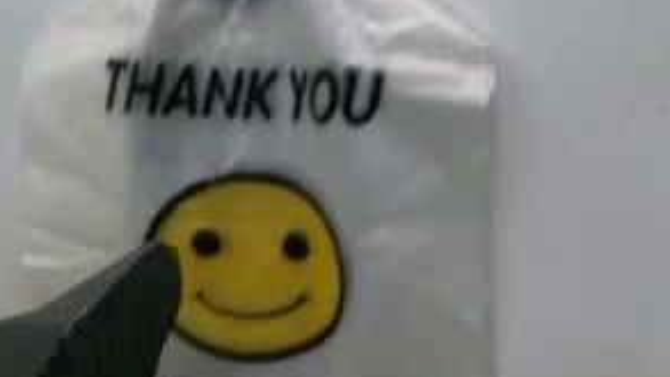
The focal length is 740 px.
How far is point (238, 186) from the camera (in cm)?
45.0
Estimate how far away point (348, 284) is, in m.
0.444
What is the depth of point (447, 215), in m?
0.432
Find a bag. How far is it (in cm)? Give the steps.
Position in the image: (270, 110)
Endpoints: (26, 241), (490, 236)
Apparent size = sqrt((490 - 26)**2 + (241 - 236)**2) = 464 px
True size ~ 29.2 cm
Distance from the camera = focal length * true size / apparent size = 740 * 29.2 / 464 = 46.6 cm
